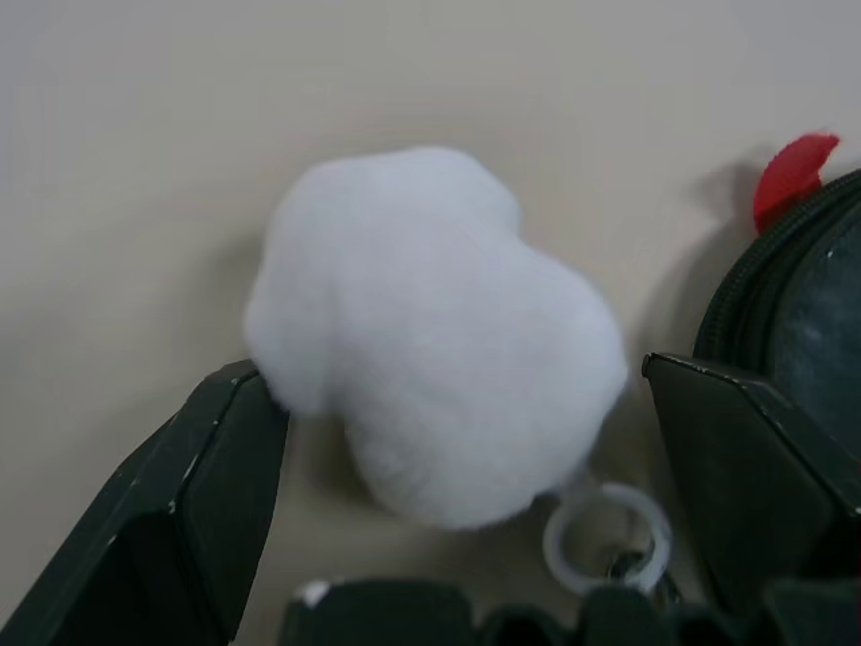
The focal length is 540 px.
The true width of the white fluffy pompom is 1.6in.
The length of the white fluffy pompom is about 2.5in.
Looking through the camera, the white fluffy pompom is about 3.0in away.
